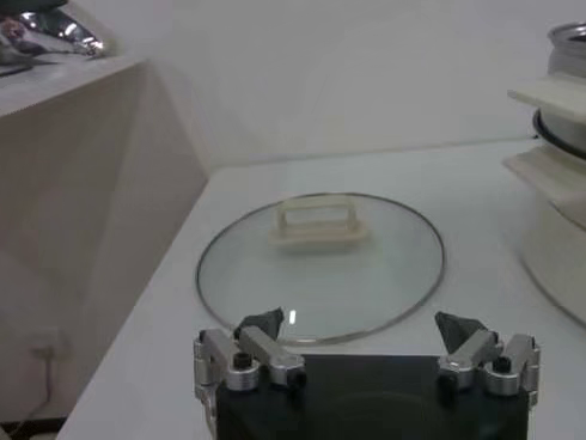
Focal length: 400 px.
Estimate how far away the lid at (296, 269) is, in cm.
44.7
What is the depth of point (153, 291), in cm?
42.7
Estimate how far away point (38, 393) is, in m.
1.005
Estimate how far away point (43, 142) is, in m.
0.673
